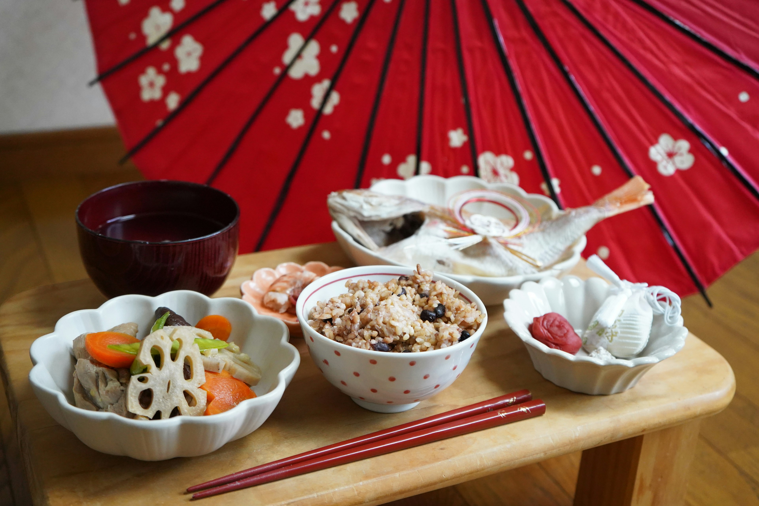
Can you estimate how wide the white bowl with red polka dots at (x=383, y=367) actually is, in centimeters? around 10 cm
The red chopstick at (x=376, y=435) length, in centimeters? around 21 cm
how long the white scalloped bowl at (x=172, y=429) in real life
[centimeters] around 15 cm
